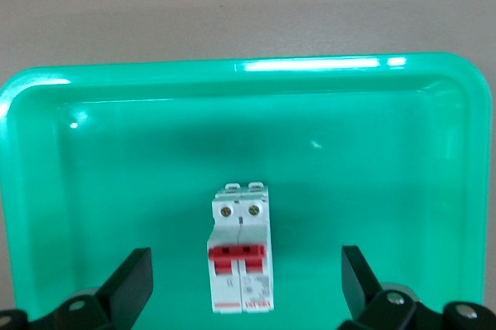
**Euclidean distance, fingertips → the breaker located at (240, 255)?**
Approx. 2.3 cm

